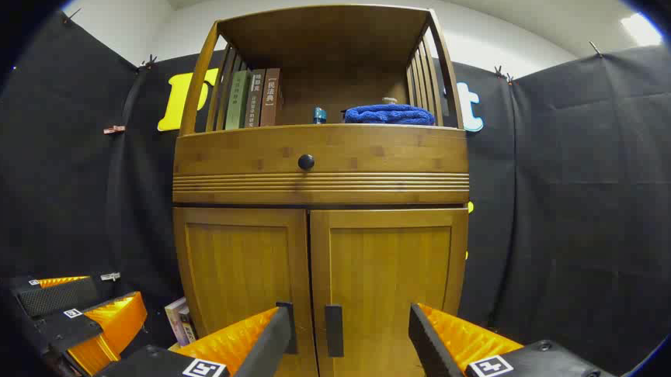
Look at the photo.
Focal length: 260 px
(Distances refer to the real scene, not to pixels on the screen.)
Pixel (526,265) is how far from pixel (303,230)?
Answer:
1.075m
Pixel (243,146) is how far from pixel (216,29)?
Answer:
0.410m
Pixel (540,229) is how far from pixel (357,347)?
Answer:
0.963m
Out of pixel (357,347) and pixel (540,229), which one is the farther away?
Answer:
pixel (540,229)
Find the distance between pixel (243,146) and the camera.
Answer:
0.409m
